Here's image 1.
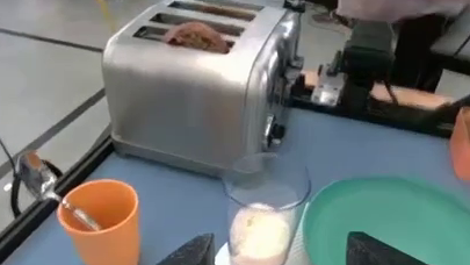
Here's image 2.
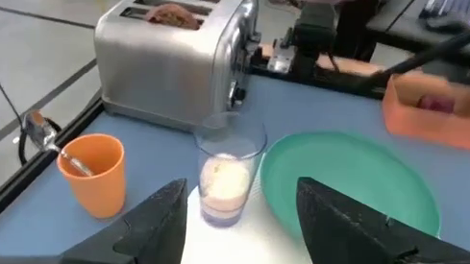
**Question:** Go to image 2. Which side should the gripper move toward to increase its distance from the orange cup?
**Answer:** right

